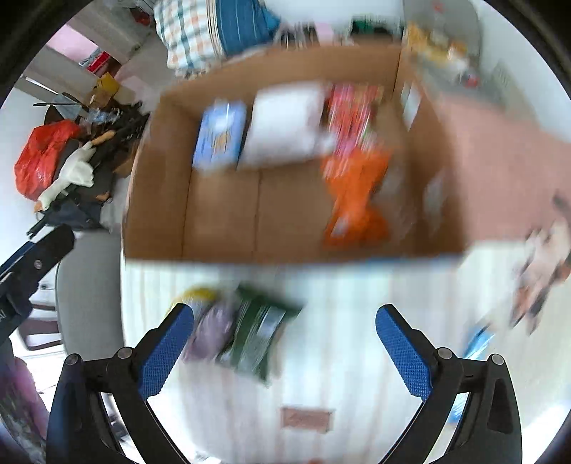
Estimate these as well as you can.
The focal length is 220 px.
In this photo, of point [287, 207] and point [116, 174], the one closer to the camera is point [287, 207].
Measured from the camera, point [129, 340] is 332 mm away.
A straight line from point [287, 207] to point [129, 340] would be 402 mm long.
